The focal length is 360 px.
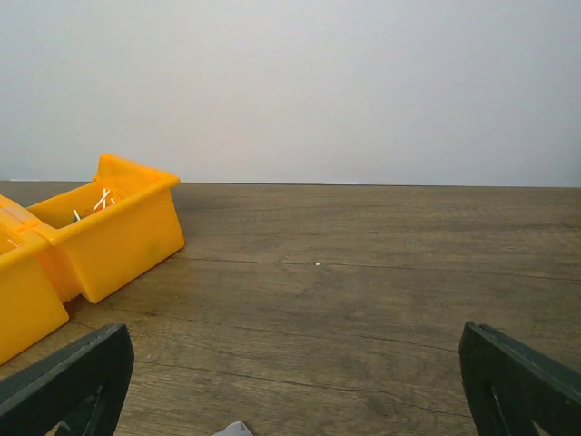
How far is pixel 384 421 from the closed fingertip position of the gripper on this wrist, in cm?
14.8

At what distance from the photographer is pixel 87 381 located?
0.252 ft

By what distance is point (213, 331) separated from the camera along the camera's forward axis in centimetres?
27.1

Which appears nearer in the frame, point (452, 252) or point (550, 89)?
point (452, 252)

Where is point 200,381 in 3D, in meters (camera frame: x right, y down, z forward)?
(-0.059, 0.109, 0.235)

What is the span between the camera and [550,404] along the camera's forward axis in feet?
0.21

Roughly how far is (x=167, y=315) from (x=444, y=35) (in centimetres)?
41.4

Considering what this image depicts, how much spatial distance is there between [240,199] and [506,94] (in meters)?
0.35

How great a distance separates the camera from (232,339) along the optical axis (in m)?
0.26

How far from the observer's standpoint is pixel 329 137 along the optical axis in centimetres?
48.2

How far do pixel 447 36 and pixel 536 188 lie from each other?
21.2 centimetres

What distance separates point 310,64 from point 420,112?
0.496ft

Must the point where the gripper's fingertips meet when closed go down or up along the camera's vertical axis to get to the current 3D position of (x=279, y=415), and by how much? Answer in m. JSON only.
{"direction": "down", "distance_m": 0.084}

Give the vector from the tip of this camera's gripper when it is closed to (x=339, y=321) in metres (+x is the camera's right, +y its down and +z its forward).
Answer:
(0.037, 0.045, 0.177)

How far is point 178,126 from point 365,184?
0.922 feet

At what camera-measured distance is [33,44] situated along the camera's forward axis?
0.48 m

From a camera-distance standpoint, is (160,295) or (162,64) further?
(162,64)

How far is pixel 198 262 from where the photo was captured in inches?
13.67

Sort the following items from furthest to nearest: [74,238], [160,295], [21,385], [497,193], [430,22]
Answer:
1. [497,193]
2. [430,22]
3. [160,295]
4. [74,238]
5. [21,385]

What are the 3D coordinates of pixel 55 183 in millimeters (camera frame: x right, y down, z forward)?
(-361, -53, 544)

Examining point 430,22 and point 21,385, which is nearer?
point 21,385

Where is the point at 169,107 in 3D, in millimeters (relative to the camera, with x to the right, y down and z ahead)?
(-167, -154, 494)

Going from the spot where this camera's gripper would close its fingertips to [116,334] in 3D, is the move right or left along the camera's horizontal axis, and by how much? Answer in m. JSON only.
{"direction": "left", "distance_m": 0.045}

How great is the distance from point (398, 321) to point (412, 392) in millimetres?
58

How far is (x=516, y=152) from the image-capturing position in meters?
0.45

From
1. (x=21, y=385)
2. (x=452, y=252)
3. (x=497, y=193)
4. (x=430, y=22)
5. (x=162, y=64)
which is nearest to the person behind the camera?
(x=21, y=385)

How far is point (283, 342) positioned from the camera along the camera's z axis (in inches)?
10.14
